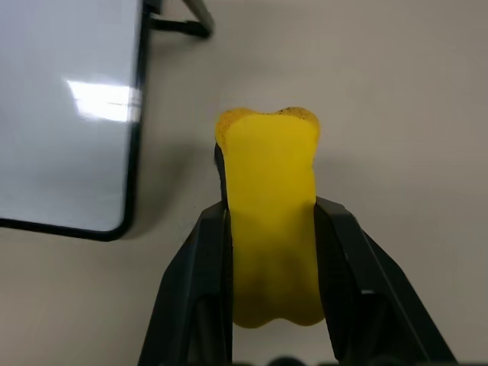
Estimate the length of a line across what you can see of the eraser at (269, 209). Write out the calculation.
Actual span ≈ 6.2 cm
Edges: (267, 113), (272, 319)
Apparent span = sqrt((272 - 267)^2 + (319 - 113)^2) = 206 px
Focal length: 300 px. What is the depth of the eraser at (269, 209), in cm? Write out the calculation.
Depth = focal length * actual span / apparent span = 300 * 6.2 / 206 = 9.0 cm
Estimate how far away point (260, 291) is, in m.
0.087
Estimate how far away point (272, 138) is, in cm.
9.4
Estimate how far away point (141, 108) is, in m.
0.140
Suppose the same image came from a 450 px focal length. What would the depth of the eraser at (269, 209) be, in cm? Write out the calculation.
Depth = focal length * actual span / apparent span = 450 * 6.2 / 206 = 13.5 cm
